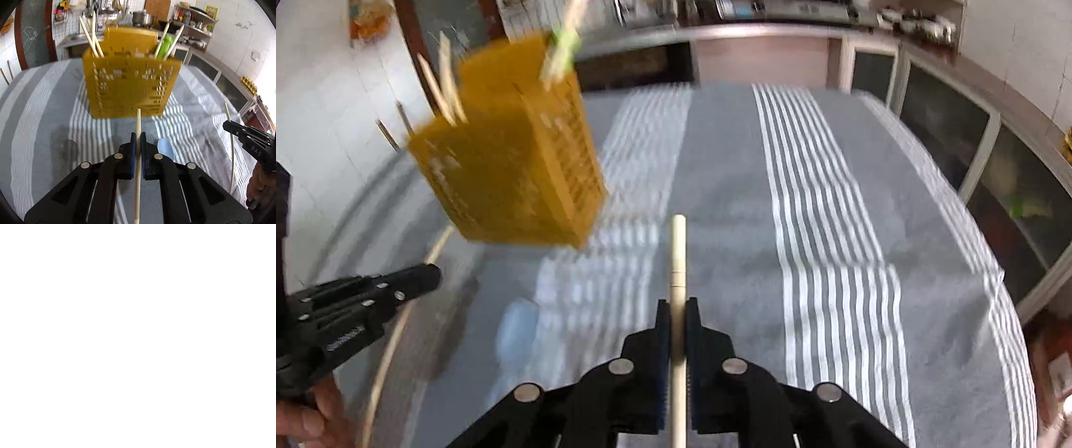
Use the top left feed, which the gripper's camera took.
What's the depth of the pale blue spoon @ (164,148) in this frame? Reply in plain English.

The image puts the pale blue spoon @ (164,148) at a depth of 17.9 cm.

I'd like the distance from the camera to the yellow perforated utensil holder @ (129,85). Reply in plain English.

In camera coordinates, the yellow perforated utensil holder @ (129,85) has a depth of 16.4 cm.

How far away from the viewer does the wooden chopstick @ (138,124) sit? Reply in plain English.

The range from the camera to the wooden chopstick @ (138,124) is 12.5 cm.

